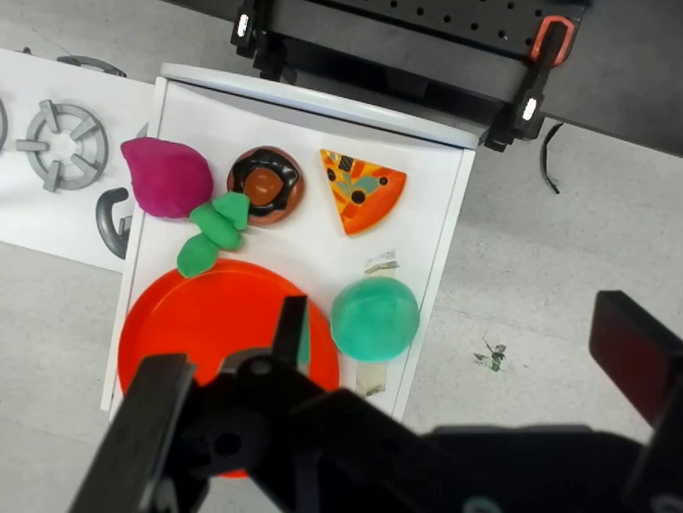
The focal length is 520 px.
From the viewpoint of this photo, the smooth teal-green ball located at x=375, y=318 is 0.368 m away.
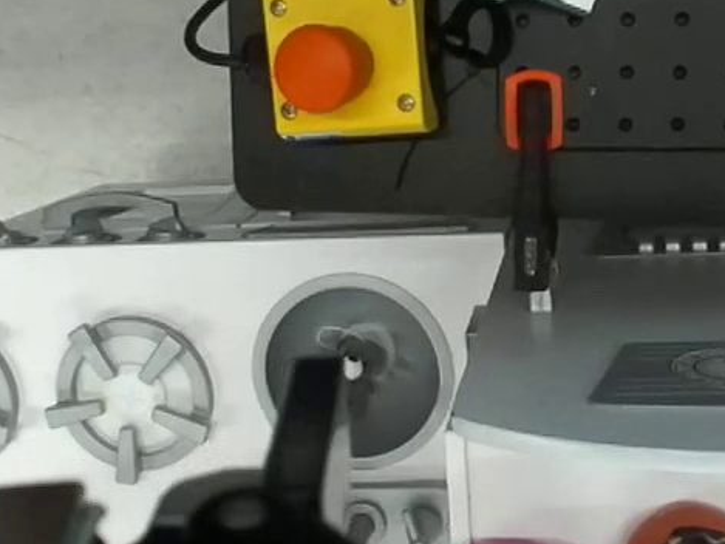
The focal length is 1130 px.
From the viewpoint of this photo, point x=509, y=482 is 0.501 m away.
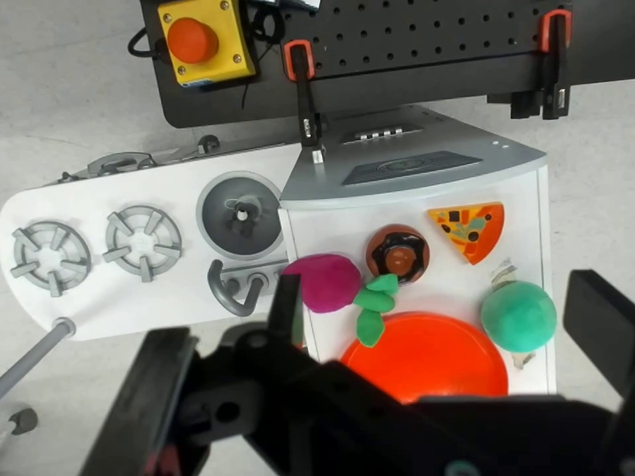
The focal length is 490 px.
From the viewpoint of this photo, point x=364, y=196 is 0.415 m away.
